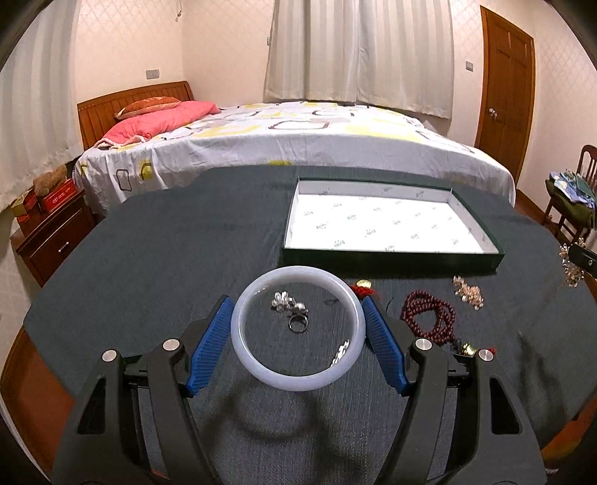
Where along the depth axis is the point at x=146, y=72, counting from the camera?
1.206 meters.

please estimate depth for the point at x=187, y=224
0.371 meters.

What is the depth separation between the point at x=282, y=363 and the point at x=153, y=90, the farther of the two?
1.125 meters.

